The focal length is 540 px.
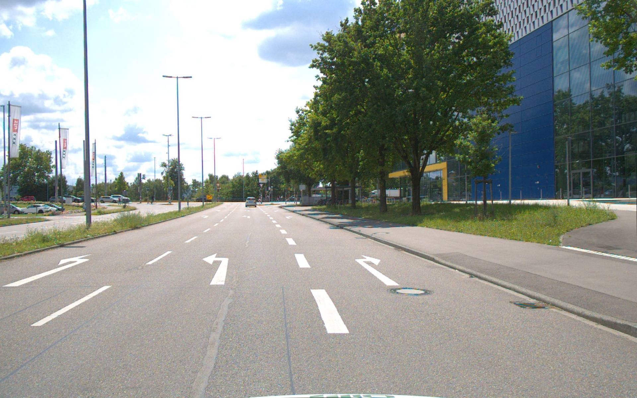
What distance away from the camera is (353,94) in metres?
33.5

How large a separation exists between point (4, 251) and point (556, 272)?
13.0 meters

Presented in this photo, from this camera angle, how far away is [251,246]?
17.0 meters

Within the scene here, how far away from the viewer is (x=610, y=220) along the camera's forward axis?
21.3m

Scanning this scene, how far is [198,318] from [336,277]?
4352 millimetres

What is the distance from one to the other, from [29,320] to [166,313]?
64.3 inches

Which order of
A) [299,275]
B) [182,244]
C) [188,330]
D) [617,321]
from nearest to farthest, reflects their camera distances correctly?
[188,330] < [617,321] < [299,275] < [182,244]

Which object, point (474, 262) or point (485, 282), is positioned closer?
point (485, 282)

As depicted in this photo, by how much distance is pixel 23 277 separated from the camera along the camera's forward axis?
10.3 m

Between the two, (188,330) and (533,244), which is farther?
(533,244)

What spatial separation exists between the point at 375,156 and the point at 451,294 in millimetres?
32738

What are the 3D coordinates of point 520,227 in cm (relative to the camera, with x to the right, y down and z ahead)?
(711, 110, 1940)

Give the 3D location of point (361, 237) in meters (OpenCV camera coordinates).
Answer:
(1.59, 1.67, 22.64)

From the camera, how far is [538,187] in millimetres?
49924

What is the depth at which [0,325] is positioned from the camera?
20.7ft

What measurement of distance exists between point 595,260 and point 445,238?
7.28 m

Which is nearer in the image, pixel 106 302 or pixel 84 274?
pixel 106 302

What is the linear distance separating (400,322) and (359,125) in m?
31.2

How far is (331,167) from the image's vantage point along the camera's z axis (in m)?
53.5

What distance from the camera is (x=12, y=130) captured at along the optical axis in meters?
54.6

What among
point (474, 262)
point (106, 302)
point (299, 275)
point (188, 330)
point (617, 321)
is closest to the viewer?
point (188, 330)

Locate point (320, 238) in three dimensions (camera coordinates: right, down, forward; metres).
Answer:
(-0.11, 1.61, 20.94)

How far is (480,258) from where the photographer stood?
1307 centimetres
